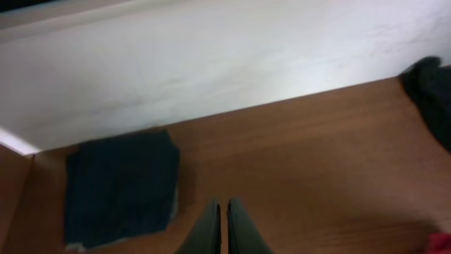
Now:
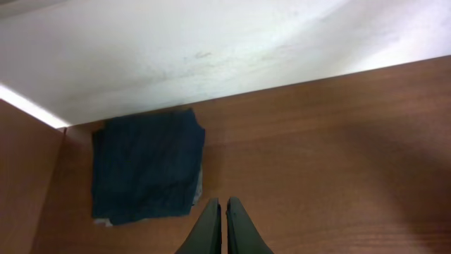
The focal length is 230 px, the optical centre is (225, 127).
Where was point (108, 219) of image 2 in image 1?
[81, 243]
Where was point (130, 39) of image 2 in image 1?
[107, 67]
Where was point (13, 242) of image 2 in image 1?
out of view
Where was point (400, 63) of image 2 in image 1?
[346, 86]
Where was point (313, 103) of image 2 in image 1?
[276, 121]
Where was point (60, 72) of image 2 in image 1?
[35, 98]
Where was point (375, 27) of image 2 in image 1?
[321, 57]
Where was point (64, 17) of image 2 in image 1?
[44, 47]
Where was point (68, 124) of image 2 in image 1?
[37, 150]
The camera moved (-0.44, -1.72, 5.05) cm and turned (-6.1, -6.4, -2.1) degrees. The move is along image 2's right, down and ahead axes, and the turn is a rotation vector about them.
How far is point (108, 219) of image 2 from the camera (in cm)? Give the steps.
Match in image 1: (81, 243)
Lens distortion: small
With the camera's turn undone = (81, 243) rotated by (6.1, 6.4, 2.1) degrees = (117, 204)
Parallax in y = 204 - 219 = -15 px
Pixels from centre = 204 - 127 = 77 px
Depth = (focal length * move down - pixels from centre * move ahead) / parallax = (230 * (-1.72) - 77 * 5.05) / (-15) = (-395.6 - 388.85) / (-15) = -784.45 / (-15) = 52.3 cm
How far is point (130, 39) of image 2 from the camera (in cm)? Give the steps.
Match in image 1: (107, 67)
Lens distortion: small
With the camera's turn undone = (107, 67) rotated by (6.1, 6.4, 2.1) degrees = (137, 40)
Parallax in x = 137 - 130 = 7 px, too small to triangulate
Depth by eye ~ 47.6 cm
